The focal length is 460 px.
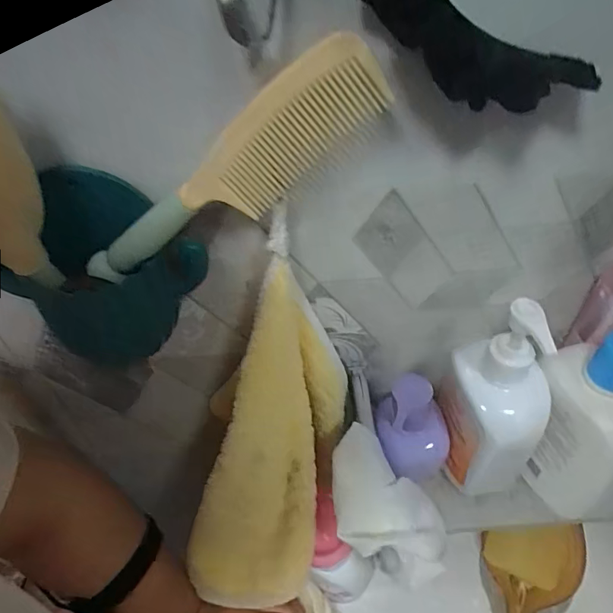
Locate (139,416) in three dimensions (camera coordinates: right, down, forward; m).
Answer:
(-0.159, 0.104, 0.440)

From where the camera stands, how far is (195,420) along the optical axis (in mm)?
446

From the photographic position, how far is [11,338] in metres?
0.36

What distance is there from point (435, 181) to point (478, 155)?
0.03 meters

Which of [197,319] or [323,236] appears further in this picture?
[197,319]

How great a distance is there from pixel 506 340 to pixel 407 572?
0.552ft

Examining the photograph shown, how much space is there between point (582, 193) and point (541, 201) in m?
0.02

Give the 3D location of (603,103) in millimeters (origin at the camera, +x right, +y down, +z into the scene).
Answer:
(154, -106, 241)

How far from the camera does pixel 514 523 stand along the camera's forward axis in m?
0.38

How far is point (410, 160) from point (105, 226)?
0.18 meters

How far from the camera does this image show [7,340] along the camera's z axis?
36.6 cm

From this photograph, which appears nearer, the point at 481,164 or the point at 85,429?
the point at 481,164

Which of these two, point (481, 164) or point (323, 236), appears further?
point (323, 236)

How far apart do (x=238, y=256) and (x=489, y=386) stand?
0.647ft

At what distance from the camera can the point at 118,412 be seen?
43.7 centimetres

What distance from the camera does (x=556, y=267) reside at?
0.33m

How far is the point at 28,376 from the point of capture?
39.9 cm

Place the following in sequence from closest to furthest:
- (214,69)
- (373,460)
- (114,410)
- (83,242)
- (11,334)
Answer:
(214,69) → (83,242) → (373,460) → (11,334) → (114,410)

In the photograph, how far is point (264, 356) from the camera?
31.5cm

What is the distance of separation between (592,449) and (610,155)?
0.641 ft

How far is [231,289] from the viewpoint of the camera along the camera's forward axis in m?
0.34

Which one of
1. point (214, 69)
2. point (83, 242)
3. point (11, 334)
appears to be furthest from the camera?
point (11, 334)

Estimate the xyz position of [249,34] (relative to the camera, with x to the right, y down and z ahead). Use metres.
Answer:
(-0.026, -0.123, 0.209)
